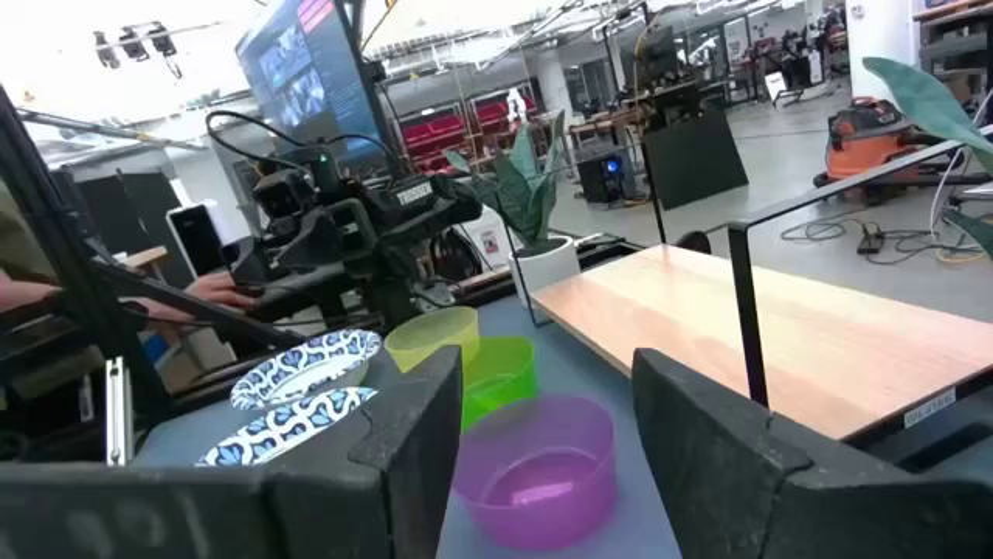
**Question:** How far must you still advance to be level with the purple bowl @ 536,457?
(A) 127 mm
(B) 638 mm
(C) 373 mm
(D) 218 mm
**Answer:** D

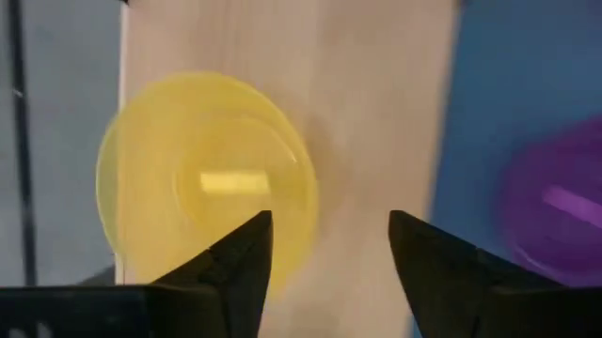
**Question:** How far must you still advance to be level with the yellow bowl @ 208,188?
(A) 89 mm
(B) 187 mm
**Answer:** A

